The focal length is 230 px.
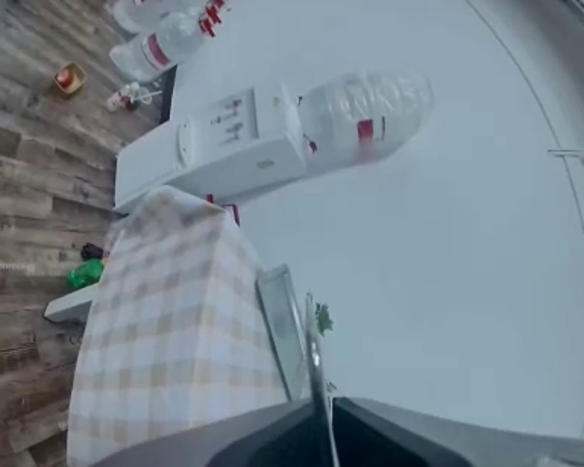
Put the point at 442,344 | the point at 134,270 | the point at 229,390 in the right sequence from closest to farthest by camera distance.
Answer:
the point at 229,390, the point at 134,270, the point at 442,344

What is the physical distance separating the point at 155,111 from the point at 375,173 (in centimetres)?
130.4

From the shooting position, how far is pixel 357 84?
0.745m

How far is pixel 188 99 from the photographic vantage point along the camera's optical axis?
4.192 ft

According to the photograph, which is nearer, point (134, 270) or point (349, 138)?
point (134, 270)

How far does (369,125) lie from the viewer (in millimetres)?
784

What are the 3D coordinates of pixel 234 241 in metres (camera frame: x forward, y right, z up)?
(0.405, -0.101, -0.013)

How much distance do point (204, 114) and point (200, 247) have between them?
0.742 m

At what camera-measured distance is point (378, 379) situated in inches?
29.15

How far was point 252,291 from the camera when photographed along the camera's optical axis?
16.53 inches

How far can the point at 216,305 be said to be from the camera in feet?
0.995

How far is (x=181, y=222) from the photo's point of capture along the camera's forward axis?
438 millimetres

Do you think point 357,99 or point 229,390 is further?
point 357,99

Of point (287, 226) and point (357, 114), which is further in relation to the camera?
point (287, 226)

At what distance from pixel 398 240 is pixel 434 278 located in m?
0.212

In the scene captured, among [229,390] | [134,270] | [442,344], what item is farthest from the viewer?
[442,344]

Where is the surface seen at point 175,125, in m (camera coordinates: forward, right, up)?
(0.897, -0.476, 0.452)

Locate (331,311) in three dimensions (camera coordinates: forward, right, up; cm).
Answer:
(85.8, 15.4, -30.9)

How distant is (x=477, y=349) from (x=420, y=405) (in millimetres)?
335

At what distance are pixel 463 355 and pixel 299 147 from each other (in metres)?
1.042

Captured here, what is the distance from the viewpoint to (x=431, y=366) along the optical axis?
2.283 ft

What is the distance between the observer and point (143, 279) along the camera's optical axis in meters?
0.368

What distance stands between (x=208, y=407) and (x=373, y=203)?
0.883m
